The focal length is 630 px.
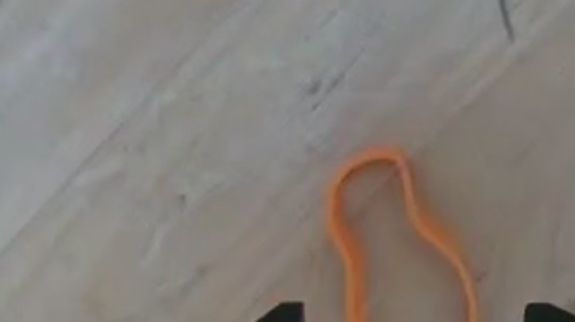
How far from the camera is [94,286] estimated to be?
13.9 centimetres

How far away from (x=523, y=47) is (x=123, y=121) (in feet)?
0.27

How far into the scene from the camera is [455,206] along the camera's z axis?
126mm

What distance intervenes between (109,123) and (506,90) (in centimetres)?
8.1

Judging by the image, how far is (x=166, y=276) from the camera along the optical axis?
137 mm

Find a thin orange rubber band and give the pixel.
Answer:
(373, 198)

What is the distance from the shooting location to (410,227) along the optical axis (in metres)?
0.13

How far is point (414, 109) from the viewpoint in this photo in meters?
0.13

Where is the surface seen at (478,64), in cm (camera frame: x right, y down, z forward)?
(3.8, -1.9, 12.3)

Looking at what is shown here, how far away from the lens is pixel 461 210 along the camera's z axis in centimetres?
12.6

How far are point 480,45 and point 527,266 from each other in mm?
46

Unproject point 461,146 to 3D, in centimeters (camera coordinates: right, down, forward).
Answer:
(3.5, -0.3, 12.5)

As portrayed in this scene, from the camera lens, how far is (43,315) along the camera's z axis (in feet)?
0.46

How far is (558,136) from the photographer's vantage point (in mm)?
122

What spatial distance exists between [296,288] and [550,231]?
54mm
